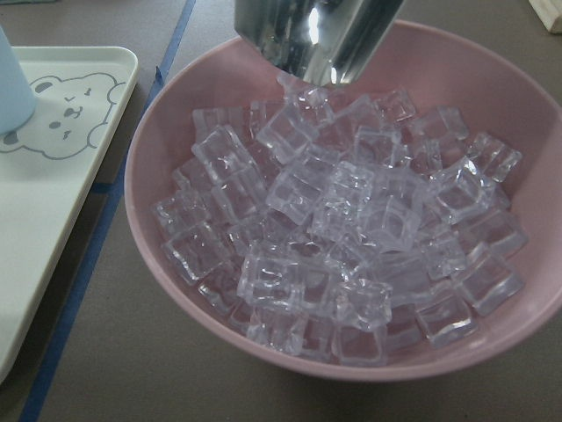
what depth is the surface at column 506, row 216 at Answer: 19.6 centimeters.
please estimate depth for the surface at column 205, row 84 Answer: 22.7 centimeters.
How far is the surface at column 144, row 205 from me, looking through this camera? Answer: 18.3 centimeters.
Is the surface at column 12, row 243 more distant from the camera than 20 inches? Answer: No.
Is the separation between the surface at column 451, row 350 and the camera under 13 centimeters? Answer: No.
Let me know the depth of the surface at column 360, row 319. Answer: 17.7 centimeters.
